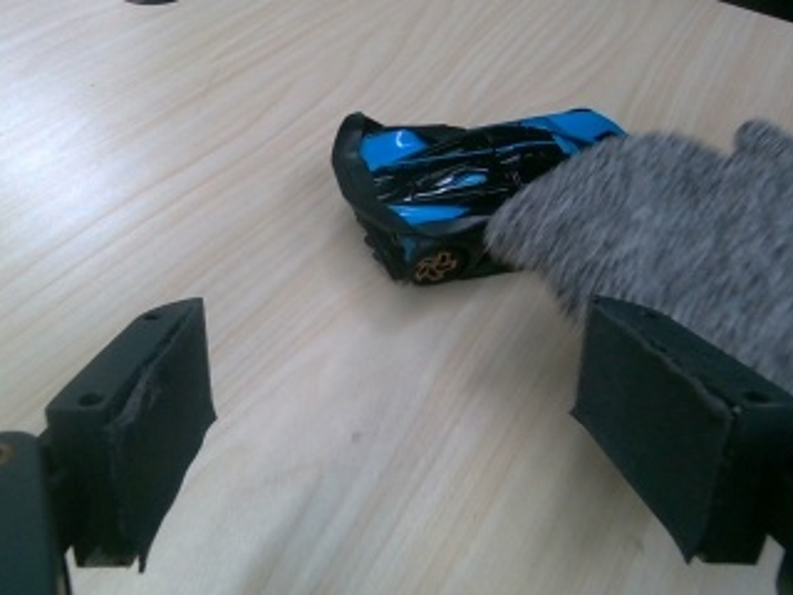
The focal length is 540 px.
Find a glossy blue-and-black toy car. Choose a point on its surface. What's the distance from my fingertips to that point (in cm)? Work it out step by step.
Where the fingertips would meet: pixel (388, 333), depth ≈ 11.4 cm
Glossy blue-and-black toy car: pixel (449, 192), depth ≈ 19.8 cm
Forward = object depth - fingertip depth = 19.8 - 11.4 = 8.4 cm
Right of the fingertips ≈ 3.0 cm
Down from the fingertips ≈ -4.6 cm
Distance = √(forward² + right² + down²) = √(8.4² + 3.0² + (-4.6)²) = 10.0 cm
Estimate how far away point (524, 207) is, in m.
0.156
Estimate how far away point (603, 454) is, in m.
0.170
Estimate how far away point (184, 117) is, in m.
0.263
